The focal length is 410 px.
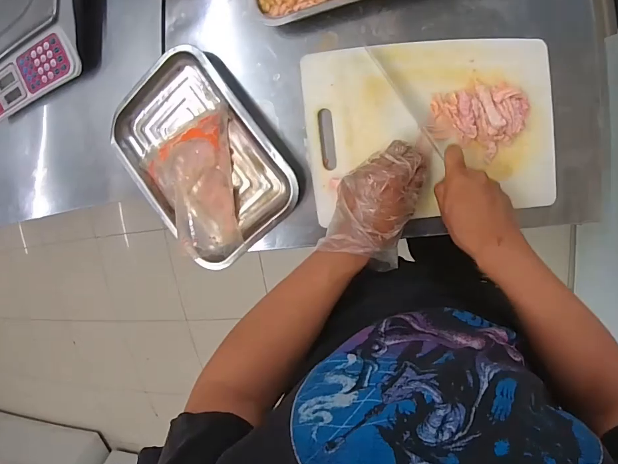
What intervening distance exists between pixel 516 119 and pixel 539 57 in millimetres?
107

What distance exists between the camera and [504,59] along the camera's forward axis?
0.479m

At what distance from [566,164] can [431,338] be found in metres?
0.349

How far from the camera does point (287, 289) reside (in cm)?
44.7

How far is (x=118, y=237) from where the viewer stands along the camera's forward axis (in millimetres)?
1654

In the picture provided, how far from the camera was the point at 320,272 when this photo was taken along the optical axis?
1.508 ft

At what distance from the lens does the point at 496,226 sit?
439 millimetres

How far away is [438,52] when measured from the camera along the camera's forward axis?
497 millimetres

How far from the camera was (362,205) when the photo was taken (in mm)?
489

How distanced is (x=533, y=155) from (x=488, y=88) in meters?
0.116

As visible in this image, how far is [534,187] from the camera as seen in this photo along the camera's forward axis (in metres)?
0.518

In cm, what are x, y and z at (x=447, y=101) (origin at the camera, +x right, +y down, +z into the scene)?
(17.8, -17.7, 50.5)

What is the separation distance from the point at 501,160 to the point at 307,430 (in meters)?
0.443

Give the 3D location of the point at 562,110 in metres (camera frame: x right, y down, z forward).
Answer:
(0.352, -0.180, 0.482)

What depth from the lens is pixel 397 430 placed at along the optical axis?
0.788 feet

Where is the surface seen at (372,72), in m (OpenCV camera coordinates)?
(0.078, -0.218, 0.523)
